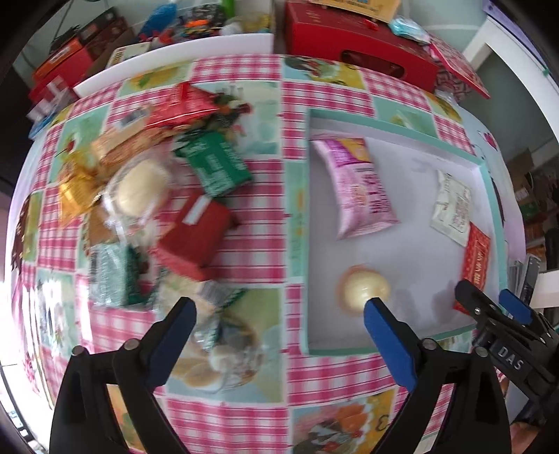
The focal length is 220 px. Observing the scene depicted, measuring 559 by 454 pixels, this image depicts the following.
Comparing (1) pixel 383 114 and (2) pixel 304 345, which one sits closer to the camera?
(2) pixel 304 345

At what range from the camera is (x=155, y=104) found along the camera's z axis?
0.198 metres

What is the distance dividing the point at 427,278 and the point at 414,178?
11.4 centimetres

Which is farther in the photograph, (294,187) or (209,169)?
(294,187)

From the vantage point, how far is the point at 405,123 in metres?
0.224

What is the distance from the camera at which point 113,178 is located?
140 millimetres

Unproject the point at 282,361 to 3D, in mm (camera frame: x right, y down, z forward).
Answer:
(3, 106, 166)

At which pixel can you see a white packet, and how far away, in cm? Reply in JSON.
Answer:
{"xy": [452, 210], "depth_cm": 18.1}

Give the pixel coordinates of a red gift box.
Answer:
(356, 38)

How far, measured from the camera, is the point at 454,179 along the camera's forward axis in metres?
0.190

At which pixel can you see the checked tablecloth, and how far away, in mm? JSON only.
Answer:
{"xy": [314, 402], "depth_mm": 158}

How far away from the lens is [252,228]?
187 millimetres

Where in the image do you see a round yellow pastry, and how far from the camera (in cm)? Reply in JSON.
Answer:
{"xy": [363, 288], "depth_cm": 15.1}

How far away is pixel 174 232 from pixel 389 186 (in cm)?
20.8

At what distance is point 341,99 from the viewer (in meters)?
0.219

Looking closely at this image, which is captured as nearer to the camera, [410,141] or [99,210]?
[99,210]

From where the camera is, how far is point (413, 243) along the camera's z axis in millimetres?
189

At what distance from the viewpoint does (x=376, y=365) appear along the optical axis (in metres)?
0.168

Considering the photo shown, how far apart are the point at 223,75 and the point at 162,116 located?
0.378ft

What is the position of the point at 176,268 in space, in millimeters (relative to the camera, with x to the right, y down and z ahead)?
(-74, 20, 143)

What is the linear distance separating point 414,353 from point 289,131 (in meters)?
0.223

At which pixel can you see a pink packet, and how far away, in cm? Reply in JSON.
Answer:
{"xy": [360, 185], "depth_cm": 15.8}
